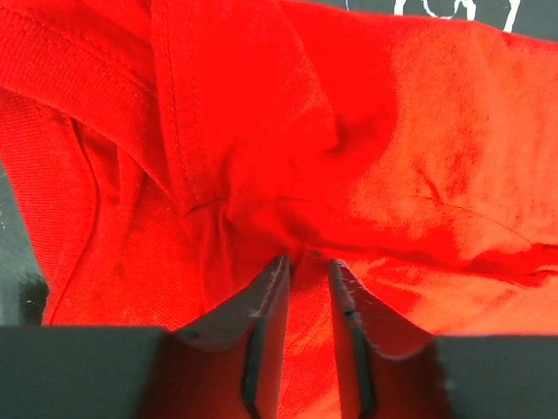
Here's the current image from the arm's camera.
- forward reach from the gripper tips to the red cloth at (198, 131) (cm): 1.4
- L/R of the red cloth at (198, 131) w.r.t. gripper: left
